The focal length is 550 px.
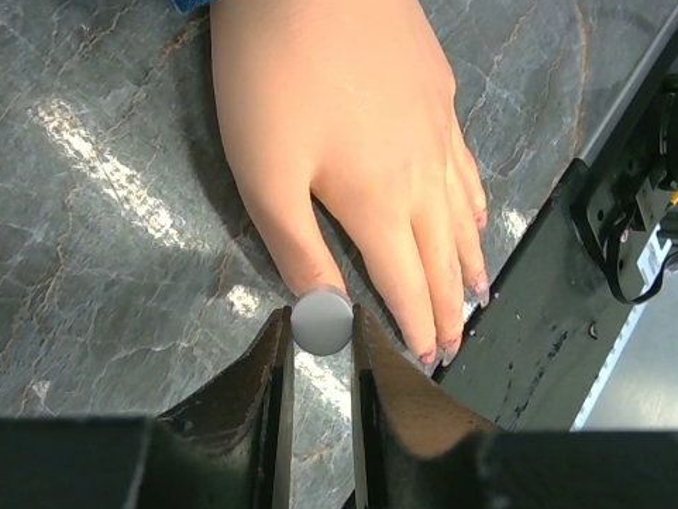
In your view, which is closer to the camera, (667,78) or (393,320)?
(393,320)

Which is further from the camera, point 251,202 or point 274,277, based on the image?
point 274,277

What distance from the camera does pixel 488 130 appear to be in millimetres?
246

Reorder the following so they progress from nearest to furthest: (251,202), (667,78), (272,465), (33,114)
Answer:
(272,465), (33,114), (251,202), (667,78)

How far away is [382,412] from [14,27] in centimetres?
12.6

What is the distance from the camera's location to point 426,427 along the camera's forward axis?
7.5 cm

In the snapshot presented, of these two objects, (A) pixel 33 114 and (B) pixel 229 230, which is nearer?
(A) pixel 33 114

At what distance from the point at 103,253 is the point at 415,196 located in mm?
94

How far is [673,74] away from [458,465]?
0.37m

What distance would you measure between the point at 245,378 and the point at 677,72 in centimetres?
34.7

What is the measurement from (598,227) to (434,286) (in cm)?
14.2

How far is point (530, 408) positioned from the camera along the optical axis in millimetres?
289

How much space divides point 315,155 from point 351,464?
129mm

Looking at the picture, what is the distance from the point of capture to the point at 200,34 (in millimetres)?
160

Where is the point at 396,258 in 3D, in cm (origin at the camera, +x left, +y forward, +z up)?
(-1.9, 18.3, -0.1)

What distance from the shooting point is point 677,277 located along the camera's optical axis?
15.40 inches

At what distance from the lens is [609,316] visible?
32.8 cm

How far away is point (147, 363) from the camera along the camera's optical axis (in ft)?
0.53

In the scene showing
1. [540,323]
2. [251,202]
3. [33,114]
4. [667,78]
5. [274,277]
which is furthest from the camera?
[667,78]

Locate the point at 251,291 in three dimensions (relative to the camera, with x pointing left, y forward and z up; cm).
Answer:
(2.9, 18.1, -1.2)

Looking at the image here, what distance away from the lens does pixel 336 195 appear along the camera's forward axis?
0.544ft

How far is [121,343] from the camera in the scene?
157 millimetres

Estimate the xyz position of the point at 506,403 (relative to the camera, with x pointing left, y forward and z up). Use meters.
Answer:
(-0.084, 0.276, -0.075)
